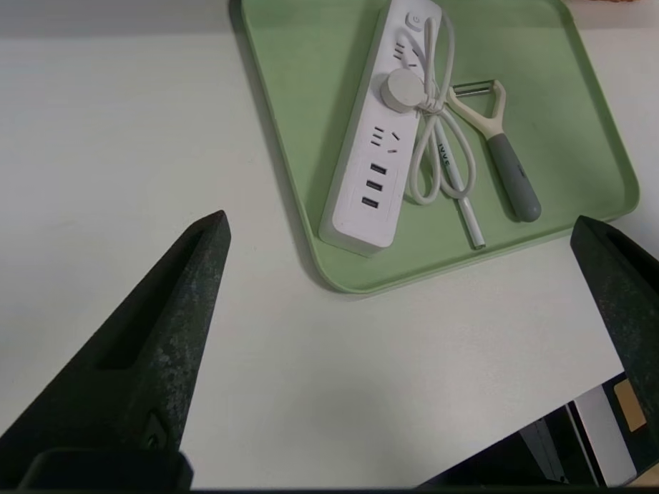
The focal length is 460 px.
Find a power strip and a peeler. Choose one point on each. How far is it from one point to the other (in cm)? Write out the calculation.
Power strip: pixel (357, 230), depth ≈ 32.1 cm
Peeler: pixel (523, 197), depth ≈ 40.8 cm
Gap in the image plane ≈ 14.9 cm
Depth gap = 40.8 − 32.1 = 8.7 cm
Straight-line distance = √(gap in the image plane² + depth gap²) = √(14.9² + 8.7²) = 17.3 cm
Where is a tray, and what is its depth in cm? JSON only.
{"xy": [310, 18], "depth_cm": 38.7}
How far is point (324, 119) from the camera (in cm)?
36.8
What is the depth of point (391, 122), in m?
0.35
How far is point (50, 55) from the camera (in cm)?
30.0
